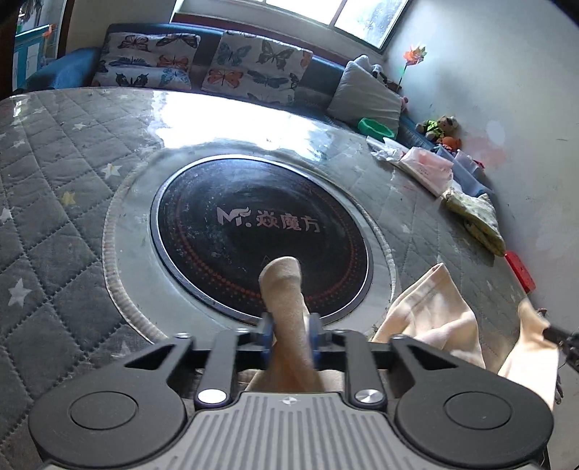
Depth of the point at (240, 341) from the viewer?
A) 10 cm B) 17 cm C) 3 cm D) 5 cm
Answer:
A) 10 cm
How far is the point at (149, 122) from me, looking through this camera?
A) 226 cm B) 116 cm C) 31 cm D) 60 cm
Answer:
C) 31 cm
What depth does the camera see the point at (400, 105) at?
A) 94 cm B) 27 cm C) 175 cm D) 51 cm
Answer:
C) 175 cm
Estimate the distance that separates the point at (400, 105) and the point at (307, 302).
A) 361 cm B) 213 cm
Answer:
B) 213 cm
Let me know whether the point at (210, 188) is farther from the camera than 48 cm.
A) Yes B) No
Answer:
B) No
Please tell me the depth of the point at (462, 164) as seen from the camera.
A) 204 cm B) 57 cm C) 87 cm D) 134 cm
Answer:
D) 134 cm
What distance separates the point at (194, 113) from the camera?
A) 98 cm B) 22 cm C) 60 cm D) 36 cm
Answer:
D) 36 cm
